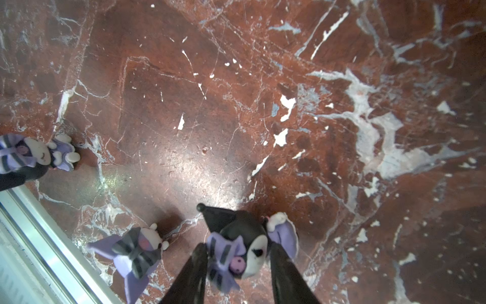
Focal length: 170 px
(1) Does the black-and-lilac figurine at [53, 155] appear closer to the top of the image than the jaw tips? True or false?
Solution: True.
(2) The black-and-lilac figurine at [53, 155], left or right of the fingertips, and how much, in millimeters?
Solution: Just about 172 millimeters left.
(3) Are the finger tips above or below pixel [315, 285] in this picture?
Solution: In the picture, the finger tips are above pixel [315, 285].
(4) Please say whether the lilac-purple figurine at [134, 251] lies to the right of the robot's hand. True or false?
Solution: false
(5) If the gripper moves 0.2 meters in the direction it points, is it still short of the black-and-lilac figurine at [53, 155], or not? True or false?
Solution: false
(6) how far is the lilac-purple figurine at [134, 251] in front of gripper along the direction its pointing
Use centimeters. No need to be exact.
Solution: Estimated 2 centimeters.
